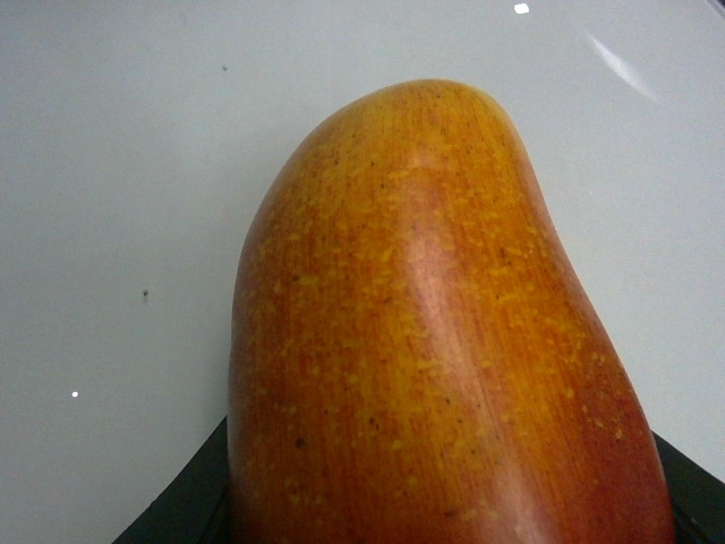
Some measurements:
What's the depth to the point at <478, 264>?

About 2.4 inches from the camera.

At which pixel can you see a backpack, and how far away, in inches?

I don't see any backpack in this image.

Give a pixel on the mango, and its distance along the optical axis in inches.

<442, 341>, 2.2 inches

